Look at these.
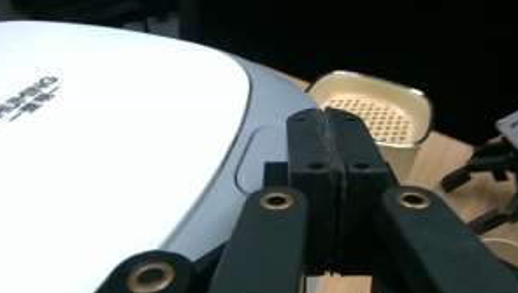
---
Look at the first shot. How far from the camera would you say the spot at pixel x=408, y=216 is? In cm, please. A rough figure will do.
7
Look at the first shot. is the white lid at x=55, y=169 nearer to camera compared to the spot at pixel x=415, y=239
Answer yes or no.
No.
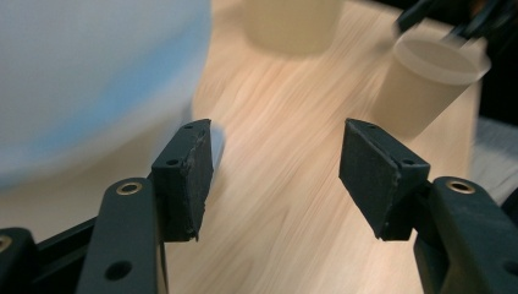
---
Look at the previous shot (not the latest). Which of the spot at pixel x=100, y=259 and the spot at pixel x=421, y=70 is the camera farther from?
spot at pixel x=421, y=70
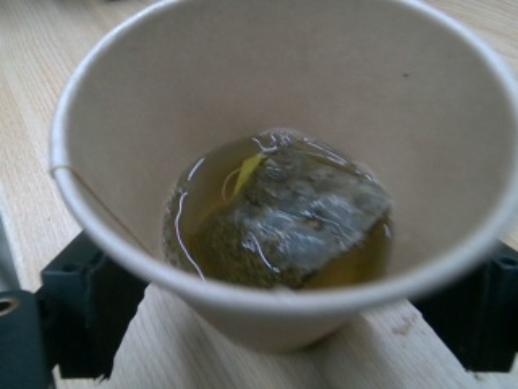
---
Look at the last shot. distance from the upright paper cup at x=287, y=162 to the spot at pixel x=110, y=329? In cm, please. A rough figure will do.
5
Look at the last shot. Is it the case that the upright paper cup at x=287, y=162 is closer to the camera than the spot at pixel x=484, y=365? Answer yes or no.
No.
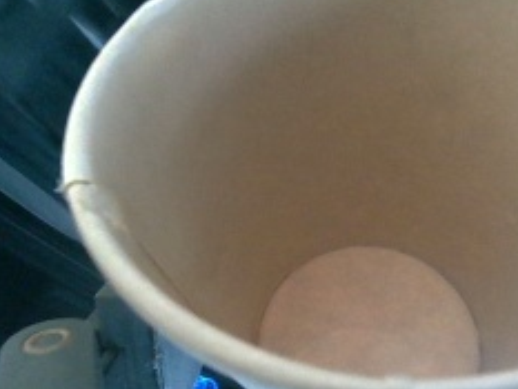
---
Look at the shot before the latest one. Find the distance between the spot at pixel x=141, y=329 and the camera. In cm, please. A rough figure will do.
11
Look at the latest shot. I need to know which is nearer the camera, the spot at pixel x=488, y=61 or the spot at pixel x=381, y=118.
spot at pixel x=488, y=61
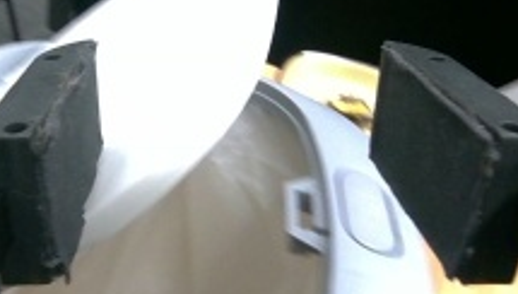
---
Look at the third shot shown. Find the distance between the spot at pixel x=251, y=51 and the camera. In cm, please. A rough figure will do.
8
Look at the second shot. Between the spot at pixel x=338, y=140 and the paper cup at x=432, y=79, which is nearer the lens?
paper cup at x=432, y=79
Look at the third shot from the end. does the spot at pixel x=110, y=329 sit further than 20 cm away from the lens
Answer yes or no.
No.
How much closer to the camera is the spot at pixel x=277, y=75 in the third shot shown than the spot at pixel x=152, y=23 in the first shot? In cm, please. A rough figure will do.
241
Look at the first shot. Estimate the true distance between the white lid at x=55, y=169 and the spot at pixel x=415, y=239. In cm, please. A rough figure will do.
11
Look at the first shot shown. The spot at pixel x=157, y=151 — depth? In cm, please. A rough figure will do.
13
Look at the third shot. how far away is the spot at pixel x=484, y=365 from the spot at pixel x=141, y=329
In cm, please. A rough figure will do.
9
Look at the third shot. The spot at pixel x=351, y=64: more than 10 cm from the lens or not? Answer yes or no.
No.
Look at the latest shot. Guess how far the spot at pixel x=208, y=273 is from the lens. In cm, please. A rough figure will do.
31
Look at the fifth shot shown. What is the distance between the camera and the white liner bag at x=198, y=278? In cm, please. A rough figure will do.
31
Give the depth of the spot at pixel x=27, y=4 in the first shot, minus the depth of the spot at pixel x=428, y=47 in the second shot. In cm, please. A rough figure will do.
137
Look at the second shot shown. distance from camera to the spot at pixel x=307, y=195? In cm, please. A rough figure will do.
22
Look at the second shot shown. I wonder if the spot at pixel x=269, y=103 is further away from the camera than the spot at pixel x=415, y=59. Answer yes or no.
Yes.
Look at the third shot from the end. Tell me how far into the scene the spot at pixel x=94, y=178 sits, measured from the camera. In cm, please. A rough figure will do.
6
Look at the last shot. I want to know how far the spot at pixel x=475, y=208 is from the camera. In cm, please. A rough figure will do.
8
